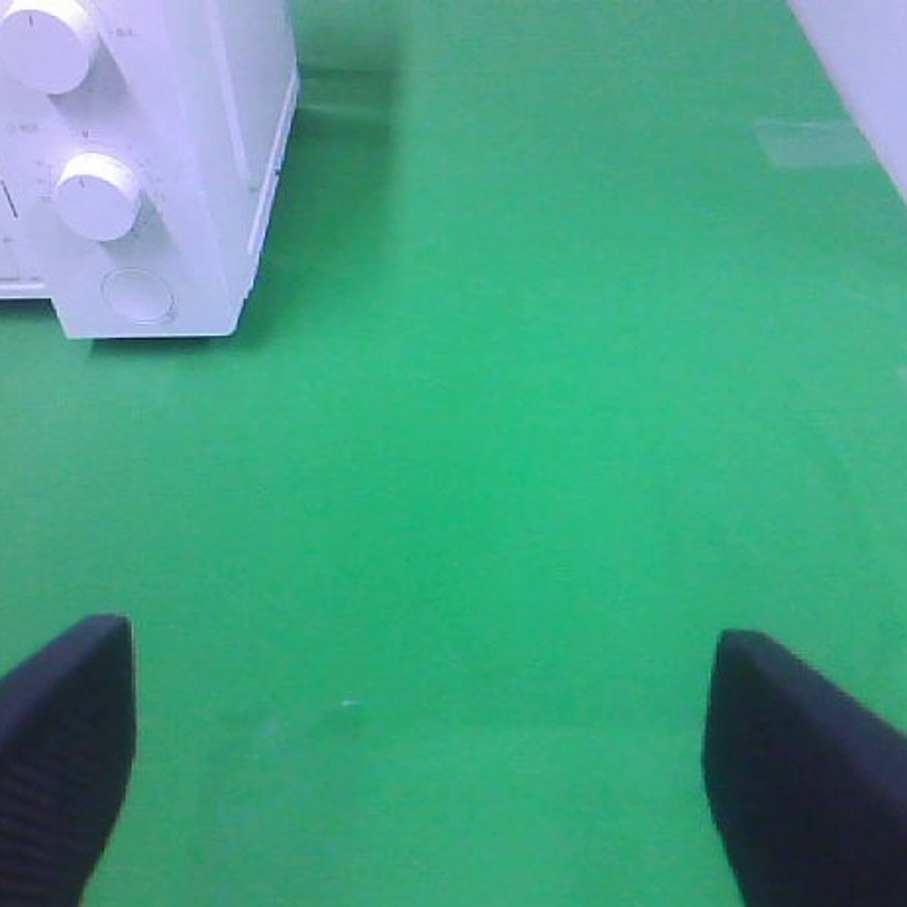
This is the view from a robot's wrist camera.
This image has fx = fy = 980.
For the round button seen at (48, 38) to be centred across the width of the image, it must move to the right.
With respect to the white microwave seen at (69, 152), the fingertips show up on the right side of the frame.
best vertical move in the frame to get away from the round button: down
